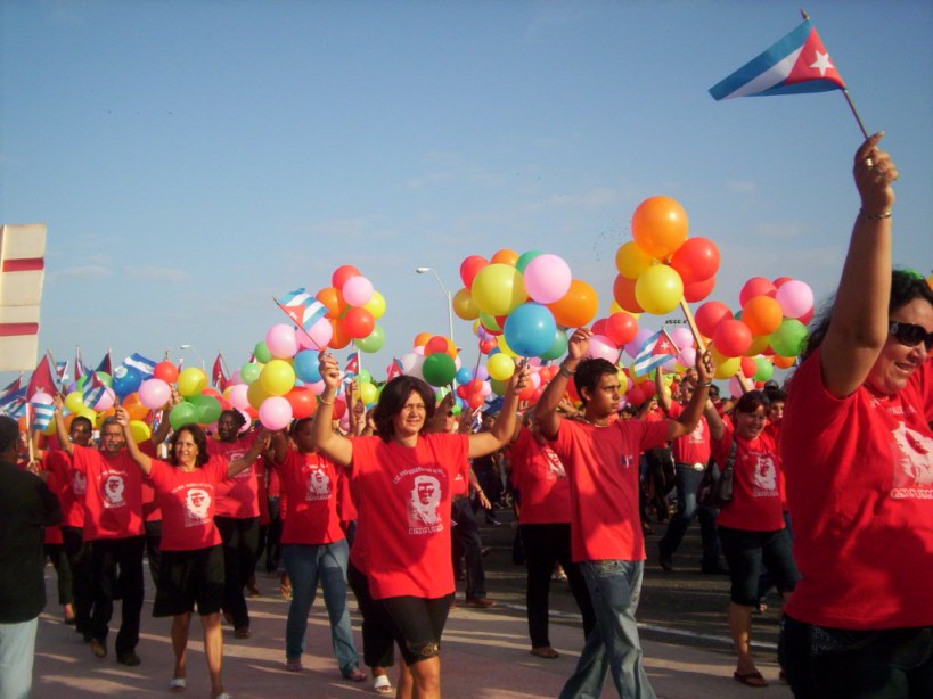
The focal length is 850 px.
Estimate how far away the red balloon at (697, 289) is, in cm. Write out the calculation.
Edges: (683, 293), (715, 285)
True size ≈ 27.6 cm
Apparent size = √((715 − 683)² + (293 − 285)²) = 33 px
Distance = focal length × true size / apparent size = 850 × 27.6 / 33 = 710.9 cm
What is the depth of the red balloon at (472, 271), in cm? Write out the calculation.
Edges: (484, 257), (463, 286)
True size ≈ 36.9 cm
Apparent size = √((484 − 463)² + (286 − 257)²) = 36 px
Distance = focal length × true size / apparent size = 850 × 36.9 / 36 = 871.2 cm
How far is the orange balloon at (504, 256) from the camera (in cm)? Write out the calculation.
Edges: (492, 255), (518, 258)
True size ≈ 25.2 cm
Apparent size = √((518 − 492)² + (258 − 255)²) = 26 px
Distance = focal length × true size / apparent size = 850 × 25.2 / 26 = 823.8 cm
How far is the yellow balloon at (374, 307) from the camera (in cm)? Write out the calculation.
Edges: (383, 295), (371, 315)
True size ≈ 26.1 cm
Apparent size = √((383 − 371)² + (315 − 295)²) = 23 px
Distance = focal length × true size / apparent size = 850 × 26.1 / 23 = 964.6 cm
